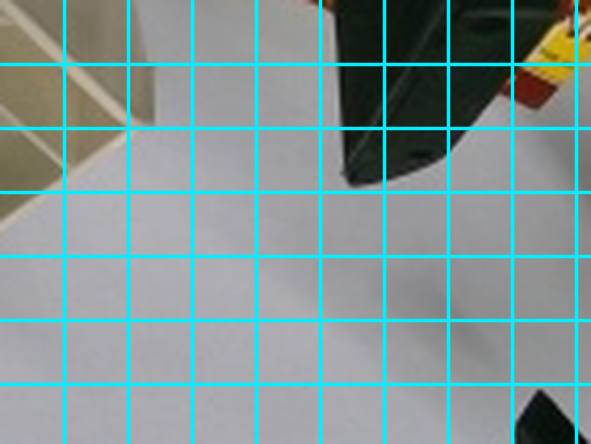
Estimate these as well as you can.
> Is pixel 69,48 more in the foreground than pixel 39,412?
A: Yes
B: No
A
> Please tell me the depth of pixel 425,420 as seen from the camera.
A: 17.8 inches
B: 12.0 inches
A
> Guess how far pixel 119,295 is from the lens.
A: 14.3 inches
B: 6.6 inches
A
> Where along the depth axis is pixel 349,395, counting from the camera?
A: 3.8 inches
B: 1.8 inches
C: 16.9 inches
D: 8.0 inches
C
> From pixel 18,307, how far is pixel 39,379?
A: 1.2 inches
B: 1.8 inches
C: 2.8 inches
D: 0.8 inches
B
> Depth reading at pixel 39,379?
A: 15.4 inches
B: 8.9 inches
A
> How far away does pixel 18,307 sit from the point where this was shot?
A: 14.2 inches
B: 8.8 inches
A
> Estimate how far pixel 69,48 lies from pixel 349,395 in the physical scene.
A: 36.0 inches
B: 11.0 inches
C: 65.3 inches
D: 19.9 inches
B
